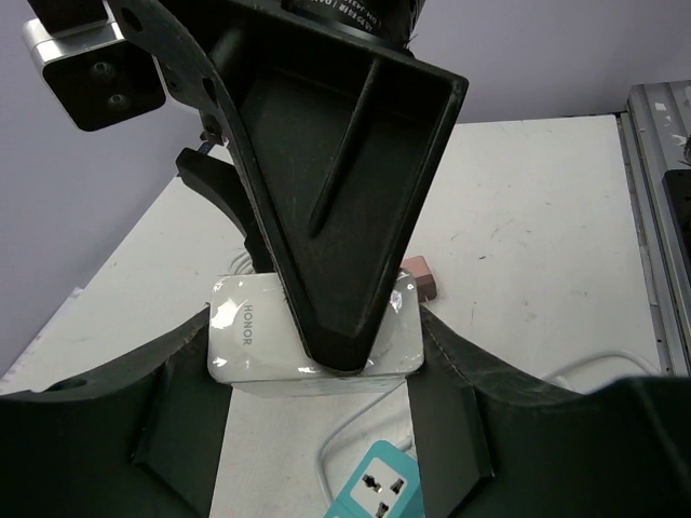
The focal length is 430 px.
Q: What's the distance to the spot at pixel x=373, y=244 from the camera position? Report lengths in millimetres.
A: Approximately 108 millimetres.
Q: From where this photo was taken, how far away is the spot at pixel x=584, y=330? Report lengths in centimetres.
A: Approximately 39.0 centimetres.
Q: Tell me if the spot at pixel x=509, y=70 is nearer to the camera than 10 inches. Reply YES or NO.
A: NO.
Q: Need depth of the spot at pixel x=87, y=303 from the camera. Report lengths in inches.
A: Approximately 23.4 inches.
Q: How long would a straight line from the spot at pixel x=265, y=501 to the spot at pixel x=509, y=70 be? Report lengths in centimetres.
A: Approximately 64.0 centimetres.
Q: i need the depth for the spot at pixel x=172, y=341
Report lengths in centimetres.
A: Approximately 10.3 centimetres.
